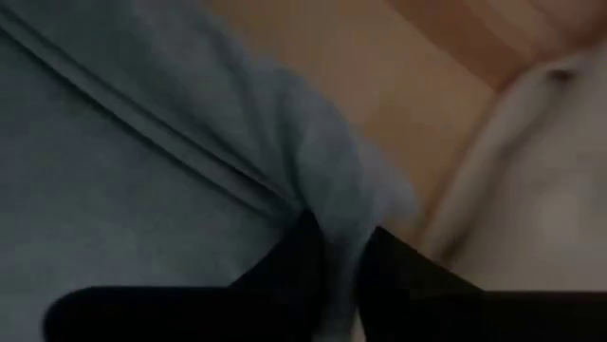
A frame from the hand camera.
[request] Where along the depth axis is the surface at <146, 58>, counting from the camera? Report lengths in inches.
[reply] 4.7
[request] please estimate depth for the surface at <56, 28>
Report lengths in inches.
[reply] 4.6
[request] is the camera less than 4 inches away from the surface at <469, 143>
[reply] No.
[request] At what distance from the camera does the surface at <439, 95> appear? Report lengths in inches.
[reply] 5.8
[request] how far away is the surface at <577, 107> from the camera in this shot
Report lengths in inches.
[reply] 5.1
[request] Camera distance of the surface at <59, 91>? Report lengths in inches.
[reply] 4.9
[request] Give me the range from the camera to the surface at <211, 126>. Report lengths in inches.
[reply] 4.8
